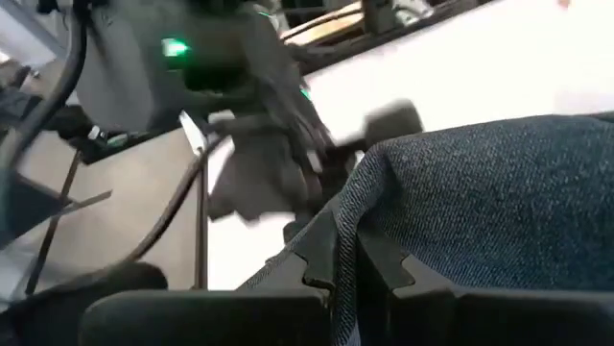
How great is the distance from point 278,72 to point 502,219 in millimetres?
156

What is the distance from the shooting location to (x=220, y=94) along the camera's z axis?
0.18m

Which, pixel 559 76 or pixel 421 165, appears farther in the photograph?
pixel 559 76

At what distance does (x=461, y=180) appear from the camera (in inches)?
4.38

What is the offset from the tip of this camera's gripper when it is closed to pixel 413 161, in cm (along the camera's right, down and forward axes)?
(2.8, -2.3, 0.2)

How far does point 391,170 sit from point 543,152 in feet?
0.18

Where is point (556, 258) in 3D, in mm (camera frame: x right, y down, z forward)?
(95, 32, 117)

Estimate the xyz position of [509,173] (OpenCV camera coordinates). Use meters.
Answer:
(0.073, 0.000, 0.111)

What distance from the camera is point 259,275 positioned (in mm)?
64

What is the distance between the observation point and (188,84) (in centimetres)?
17.5

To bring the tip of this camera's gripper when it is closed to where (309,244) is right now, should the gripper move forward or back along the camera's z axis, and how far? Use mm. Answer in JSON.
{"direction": "back", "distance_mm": 31}

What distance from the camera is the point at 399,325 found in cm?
6.1

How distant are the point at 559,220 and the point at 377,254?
86 mm

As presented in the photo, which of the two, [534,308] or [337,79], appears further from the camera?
[337,79]

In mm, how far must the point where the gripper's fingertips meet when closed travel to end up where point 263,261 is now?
323

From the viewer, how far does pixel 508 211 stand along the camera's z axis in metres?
0.11

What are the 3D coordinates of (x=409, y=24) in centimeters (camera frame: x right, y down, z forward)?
(19.1, -28.2, 58.0)

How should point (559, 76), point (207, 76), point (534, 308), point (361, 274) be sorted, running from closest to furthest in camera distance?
point (534, 308) → point (361, 274) → point (207, 76) → point (559, 76)

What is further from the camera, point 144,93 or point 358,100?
point 358,100

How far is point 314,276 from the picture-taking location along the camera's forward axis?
63mm

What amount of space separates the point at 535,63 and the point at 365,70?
0.865ft

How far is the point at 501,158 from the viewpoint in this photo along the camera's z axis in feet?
0.36

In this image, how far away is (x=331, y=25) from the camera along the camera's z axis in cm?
63.7

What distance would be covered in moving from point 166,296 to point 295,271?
0.111 ft

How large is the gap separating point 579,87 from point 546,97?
0.04 metres

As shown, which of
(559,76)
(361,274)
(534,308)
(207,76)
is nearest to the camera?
(534,308)

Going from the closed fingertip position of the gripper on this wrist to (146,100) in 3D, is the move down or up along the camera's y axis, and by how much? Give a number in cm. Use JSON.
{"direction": "up", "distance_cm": 6.0}
